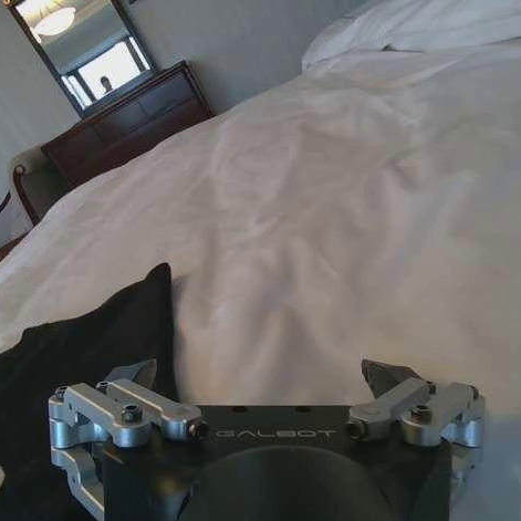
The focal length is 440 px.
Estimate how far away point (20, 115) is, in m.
3.32
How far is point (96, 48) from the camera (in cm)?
314.0
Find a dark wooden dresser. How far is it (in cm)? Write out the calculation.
Position in the image: (169, 104)
Edges: (54, 165), (198, 87)
Span in pixels = √((198 − 54)² + (165 − 87)²) = 164 px
Actual span ≈ 114.5 cm
Distance from the camera = focal length × actual span / span in pixels = 440 × 114.5 / 164 = 307.2 cm
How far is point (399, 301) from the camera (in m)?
0.23
